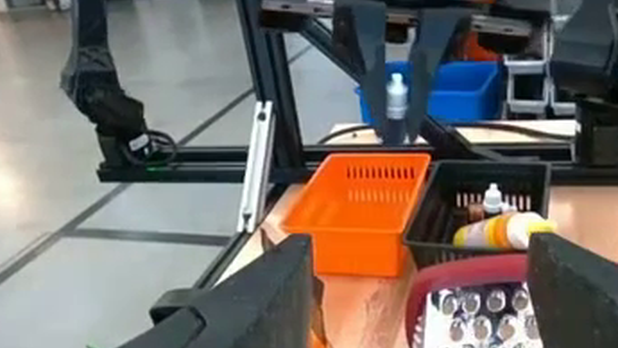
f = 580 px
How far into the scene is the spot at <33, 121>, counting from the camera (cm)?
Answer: 426.8
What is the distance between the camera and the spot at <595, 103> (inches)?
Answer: 22.8
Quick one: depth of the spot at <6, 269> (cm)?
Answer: 248.4
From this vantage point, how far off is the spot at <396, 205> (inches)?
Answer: 24.8
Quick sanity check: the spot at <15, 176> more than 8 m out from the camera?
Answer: nope
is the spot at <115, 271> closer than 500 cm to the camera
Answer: yep
